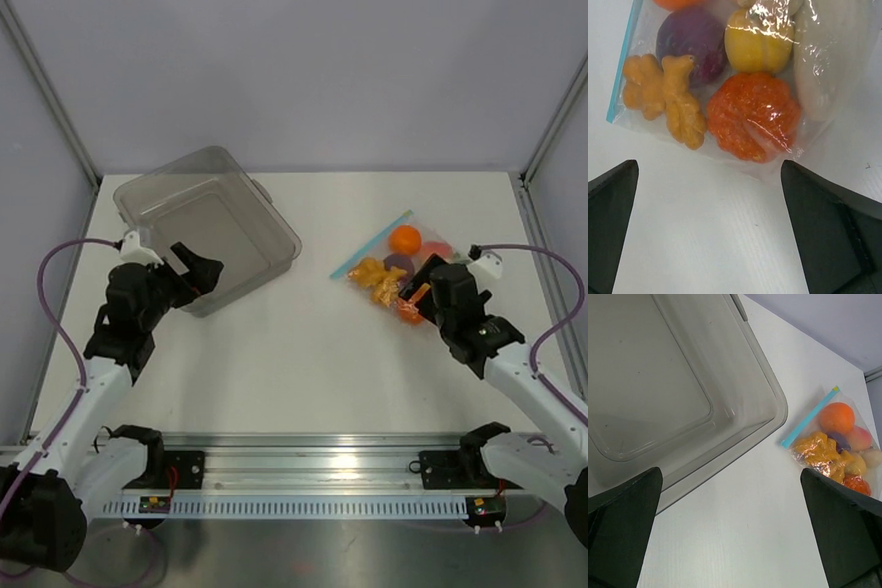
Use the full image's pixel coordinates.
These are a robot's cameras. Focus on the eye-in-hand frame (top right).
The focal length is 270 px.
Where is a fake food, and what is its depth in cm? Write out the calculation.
Location: (753, 114)
Edge pixels: (731, 77), (775, 155)
Apparent size = √((775 - 731)² + (155 - 77)²) = 90 px
Physical size ≈ 7.5 cm
Depth = focal length × physical size / apparent size = 270 × 7.5 / 90 = 22.5 cm
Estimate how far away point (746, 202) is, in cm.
27.8
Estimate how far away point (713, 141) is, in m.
0.294
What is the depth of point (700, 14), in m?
0.249
